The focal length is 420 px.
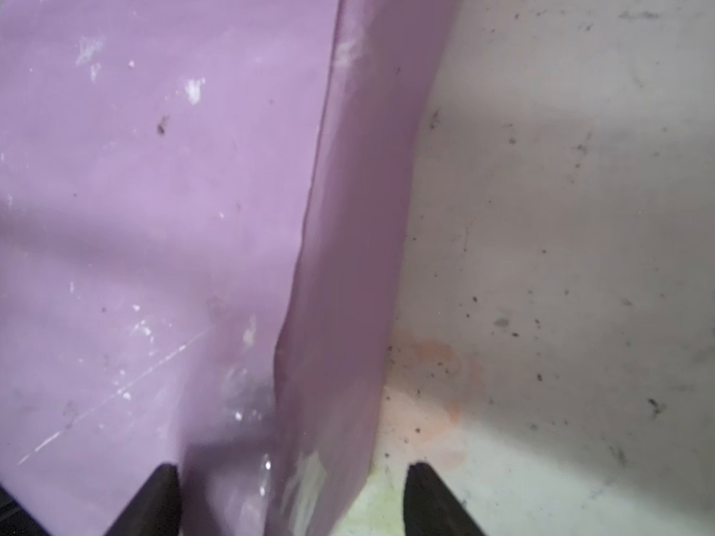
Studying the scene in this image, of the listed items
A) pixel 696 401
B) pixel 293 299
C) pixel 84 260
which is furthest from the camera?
pixel 696 401

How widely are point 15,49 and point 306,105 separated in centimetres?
10.9

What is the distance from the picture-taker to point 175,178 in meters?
0.092

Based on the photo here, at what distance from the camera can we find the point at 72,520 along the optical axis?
10.2 centimetres

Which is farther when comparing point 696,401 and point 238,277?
point 696,401

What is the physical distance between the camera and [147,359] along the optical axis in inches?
3.69

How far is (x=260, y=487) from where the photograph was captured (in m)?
0.083

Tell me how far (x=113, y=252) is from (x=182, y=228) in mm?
24

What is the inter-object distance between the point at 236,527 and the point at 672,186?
0.146 m

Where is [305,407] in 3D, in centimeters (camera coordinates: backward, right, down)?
(-8.9, -1.2, 2.8)

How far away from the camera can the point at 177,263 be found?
9.1cm

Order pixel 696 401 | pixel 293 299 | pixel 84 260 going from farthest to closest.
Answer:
pixel 696 401
pixel 84 260
pixel 293 299

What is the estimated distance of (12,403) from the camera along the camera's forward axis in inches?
4.33

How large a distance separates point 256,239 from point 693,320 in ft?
0.415

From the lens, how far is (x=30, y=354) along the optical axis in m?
0.108

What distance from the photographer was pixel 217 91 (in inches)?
3.45

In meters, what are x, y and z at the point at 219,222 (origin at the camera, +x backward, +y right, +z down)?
(-0.087, -0.031, -0.009)

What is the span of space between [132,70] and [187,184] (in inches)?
1.38

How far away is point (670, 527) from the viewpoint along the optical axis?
0.438 ft

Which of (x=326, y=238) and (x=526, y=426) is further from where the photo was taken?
(x=526, y=426)

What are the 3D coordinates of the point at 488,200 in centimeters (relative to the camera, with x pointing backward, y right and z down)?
(-15.1, 4.3, -2.2)

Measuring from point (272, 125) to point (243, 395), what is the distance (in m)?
0.053

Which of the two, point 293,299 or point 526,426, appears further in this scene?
point 526,426
